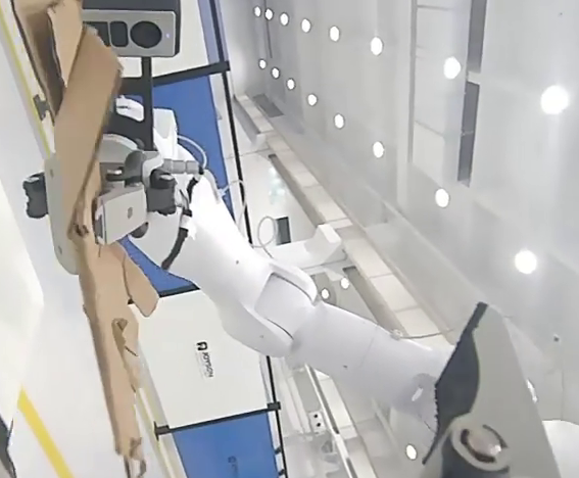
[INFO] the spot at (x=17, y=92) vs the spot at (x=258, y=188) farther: spot at (x=258, y=188)
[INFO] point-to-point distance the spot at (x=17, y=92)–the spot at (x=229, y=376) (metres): 2.5
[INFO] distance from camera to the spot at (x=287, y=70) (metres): 7.5
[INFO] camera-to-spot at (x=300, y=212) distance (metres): 7.1
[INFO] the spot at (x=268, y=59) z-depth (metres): 7.4
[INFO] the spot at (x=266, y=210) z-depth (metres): 7.0
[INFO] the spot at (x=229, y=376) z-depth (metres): 3.8
